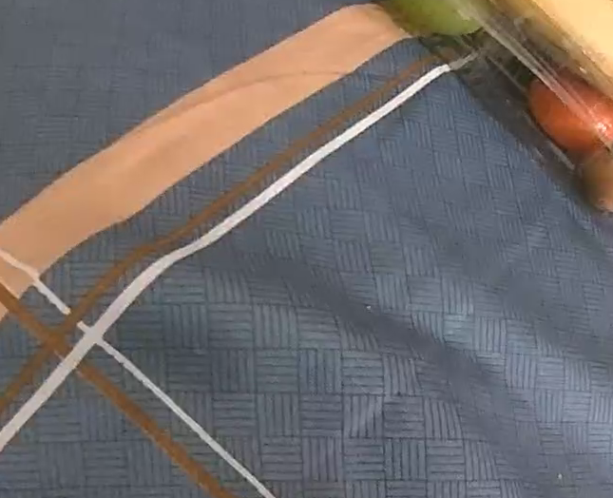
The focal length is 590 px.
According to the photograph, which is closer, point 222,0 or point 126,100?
point 126,100

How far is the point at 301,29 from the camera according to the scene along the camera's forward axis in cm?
21.6

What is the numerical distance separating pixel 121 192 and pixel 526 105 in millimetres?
169

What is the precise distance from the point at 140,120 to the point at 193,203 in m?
0.04

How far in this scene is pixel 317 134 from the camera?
19.2 centimetres

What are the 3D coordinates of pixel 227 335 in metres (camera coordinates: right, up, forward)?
(-0.020, -0.021, 0.144)

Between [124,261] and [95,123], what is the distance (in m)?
0.05

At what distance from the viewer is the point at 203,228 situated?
159 millimetres

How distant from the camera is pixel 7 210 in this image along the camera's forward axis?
14.6 centimetres

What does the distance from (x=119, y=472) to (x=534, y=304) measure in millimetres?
142

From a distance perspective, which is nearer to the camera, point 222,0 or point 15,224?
point 15,224

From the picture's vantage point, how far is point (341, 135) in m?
0.20

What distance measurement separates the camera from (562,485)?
15.9 cm

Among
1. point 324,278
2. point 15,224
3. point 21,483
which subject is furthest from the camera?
point 324,278

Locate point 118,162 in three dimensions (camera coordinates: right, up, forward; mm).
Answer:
(-54, 27, 163)

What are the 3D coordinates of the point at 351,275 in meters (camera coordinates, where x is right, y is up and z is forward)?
(0.013, -0.008, 0.169)

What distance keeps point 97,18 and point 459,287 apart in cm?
15.7

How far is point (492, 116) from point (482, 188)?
0.04m

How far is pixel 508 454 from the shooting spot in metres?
0.16

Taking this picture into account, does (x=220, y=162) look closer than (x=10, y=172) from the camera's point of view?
No

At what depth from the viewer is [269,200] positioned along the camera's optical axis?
17.4cm

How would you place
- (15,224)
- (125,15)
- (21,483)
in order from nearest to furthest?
(21,483) → (15,224) → (125,15)

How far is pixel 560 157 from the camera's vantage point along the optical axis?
0.23 meters
